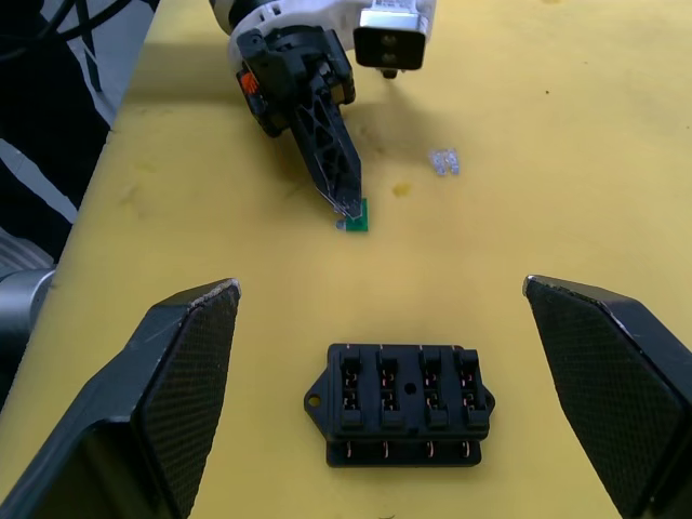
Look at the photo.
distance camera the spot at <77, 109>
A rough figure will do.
About 0.83 metres from the camera.
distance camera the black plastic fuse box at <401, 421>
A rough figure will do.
About 0.16 metres from the camera.
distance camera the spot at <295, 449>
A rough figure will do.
About 0.17 metres from the camera.
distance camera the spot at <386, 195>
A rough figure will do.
About 0.24 metres from the camera.
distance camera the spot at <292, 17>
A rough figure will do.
About 0.23 metres from the camera.
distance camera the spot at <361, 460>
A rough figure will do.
About 0.17 metres from the camera.
